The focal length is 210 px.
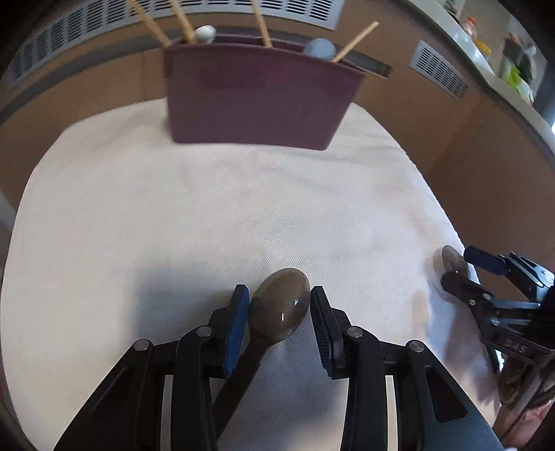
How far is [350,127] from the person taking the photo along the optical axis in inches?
11.65

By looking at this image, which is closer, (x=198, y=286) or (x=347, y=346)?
(x=347, y=346)

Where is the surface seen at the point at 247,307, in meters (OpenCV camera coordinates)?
(-0.016, 0.039, 0.110)

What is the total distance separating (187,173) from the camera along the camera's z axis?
0.188 metres

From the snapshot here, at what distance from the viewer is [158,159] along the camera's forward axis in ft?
0.630

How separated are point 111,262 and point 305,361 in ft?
0.528

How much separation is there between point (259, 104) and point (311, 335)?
0.661 ft

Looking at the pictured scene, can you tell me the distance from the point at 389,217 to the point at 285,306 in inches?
6.29

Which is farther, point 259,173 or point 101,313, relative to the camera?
point 259,173

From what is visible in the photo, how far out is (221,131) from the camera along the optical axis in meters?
0.198

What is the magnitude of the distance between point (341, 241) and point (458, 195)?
0.674 m

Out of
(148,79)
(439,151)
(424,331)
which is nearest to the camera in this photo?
(424,331)

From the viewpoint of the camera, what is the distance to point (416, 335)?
0.462 ft

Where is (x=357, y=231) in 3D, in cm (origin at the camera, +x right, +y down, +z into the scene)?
(7.4, -0.3, 18.8)

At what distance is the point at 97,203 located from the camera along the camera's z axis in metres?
0.151

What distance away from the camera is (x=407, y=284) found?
6.56 inches

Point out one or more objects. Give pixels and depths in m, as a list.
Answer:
- dark translucent spoon (281, 309): 0.112 m
- maroon utensil holder (257, 101): 0.173 m

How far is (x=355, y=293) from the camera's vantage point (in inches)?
6.14
